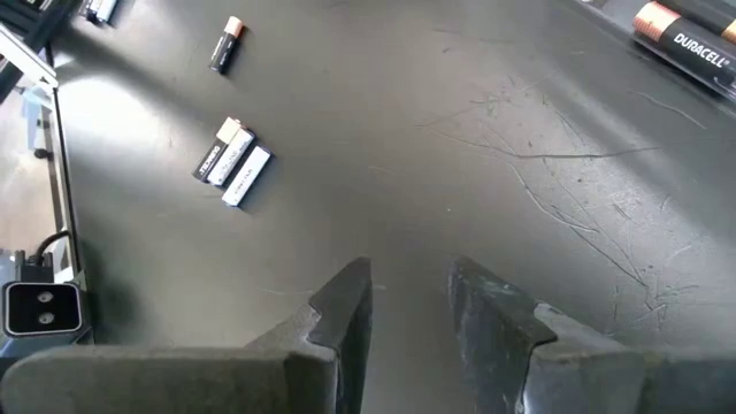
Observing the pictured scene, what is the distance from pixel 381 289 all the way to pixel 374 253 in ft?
0.061

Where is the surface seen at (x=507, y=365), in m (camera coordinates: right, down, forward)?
(0.026, 0.030, 0.071)

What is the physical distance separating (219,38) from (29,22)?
36.2 centimetres

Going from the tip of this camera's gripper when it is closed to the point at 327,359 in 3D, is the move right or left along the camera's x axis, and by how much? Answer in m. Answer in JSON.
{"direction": "left", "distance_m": 0.017}

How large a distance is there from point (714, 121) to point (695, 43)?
0.098ft

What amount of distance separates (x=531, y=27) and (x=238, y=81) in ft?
0.668

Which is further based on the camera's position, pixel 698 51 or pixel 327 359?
pixel 698 51

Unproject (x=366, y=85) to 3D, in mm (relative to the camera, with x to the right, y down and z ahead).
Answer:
(-2, -73, 221)

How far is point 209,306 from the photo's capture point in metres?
0.238

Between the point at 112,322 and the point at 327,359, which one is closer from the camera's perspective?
the point at 327,359

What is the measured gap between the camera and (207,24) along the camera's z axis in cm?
32.1

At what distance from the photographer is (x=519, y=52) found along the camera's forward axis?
0.181 m

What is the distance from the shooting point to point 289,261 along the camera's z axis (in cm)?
21.6

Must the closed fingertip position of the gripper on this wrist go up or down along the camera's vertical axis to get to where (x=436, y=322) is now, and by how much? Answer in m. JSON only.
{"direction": "down", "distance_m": 0.032}

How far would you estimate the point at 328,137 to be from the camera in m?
0.225

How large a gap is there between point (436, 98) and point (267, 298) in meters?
0.147

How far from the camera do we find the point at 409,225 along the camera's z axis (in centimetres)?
18.5

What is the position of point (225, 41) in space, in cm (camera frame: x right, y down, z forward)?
(-10.9, -12.8, 28.2)

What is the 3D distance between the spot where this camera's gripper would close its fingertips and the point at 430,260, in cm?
6.9

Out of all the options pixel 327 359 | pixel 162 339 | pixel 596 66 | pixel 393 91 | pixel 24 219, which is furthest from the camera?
pixel 24 219

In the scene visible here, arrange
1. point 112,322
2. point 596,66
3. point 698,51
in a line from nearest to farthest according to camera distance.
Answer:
point 698,51, point 596,66, point 112,322

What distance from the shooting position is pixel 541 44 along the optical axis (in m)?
0.176

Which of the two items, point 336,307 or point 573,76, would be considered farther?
point 573,76

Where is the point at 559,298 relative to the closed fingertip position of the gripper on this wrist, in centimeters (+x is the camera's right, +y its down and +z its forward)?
(6.5, 1.7, 3.8)

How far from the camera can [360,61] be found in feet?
0.746

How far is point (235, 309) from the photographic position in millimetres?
227
